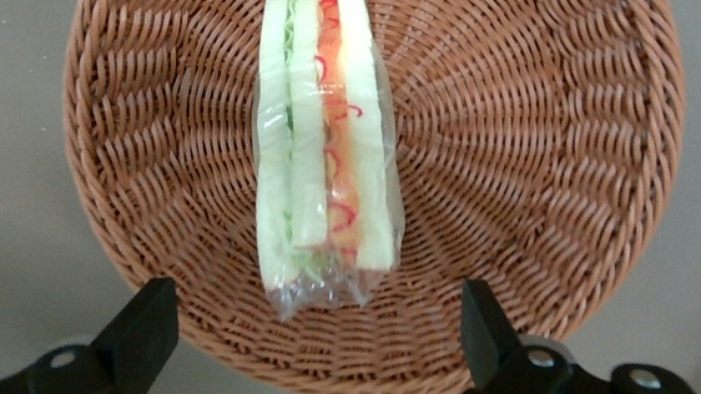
What lateral offset do the fingertips have to make up to be aligned with the basket at [525, 35]?
(a) 0.10 m left
(b) 0.10 m right
(b)

Robot, how far forward along the gripper's pointing direction is the basket at [525, 35] from your fingertips?
(a) 0.02 m
(b) 0.11 m
(c) 0.06 m
(d) 0.04 m
(b)

in gripper frame, up/down to the basket at [525, 35]?
(a) 0.09 m up
(b) 0.09 m down
(a)

